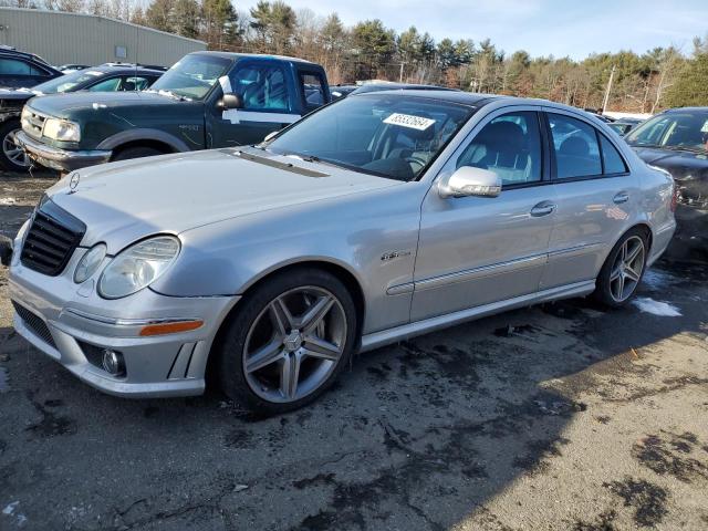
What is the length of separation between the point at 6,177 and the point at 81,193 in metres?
6.04

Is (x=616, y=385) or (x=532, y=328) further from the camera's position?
(x=532, y=328)

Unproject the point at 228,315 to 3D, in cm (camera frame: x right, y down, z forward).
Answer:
(-55, 22, 255)

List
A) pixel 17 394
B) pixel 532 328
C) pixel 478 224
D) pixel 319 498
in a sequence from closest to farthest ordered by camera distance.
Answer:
1. pixel 319 498
2. pixel 17 394
3. pixel 478 224
4. pixel 532 328

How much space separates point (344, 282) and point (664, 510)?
175cm

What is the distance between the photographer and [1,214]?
6043 mm

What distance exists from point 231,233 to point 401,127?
5.30 feet

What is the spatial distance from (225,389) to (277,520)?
694mm

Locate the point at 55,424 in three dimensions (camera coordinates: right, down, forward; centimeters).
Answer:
(-134, 72, 262)

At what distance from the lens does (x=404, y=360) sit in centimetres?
361

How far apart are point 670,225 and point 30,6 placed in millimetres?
66803

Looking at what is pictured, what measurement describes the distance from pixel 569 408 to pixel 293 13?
72.2 metres

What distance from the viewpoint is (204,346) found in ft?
8.17

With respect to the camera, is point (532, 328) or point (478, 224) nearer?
point (478, 224)

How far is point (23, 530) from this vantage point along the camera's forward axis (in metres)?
2.03

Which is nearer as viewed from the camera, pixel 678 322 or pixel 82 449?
pixel 82 449

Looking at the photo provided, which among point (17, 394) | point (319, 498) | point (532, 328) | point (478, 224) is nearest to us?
point (319, 498)

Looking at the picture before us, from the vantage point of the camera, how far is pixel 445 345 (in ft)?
12.7

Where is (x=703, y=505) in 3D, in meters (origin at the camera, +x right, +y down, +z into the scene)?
(1.53, 1.05, 2.55)

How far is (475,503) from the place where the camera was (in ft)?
7.87

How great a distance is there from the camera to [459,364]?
3.63m

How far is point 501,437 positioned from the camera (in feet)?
9.51

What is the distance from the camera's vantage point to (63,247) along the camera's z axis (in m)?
2.64
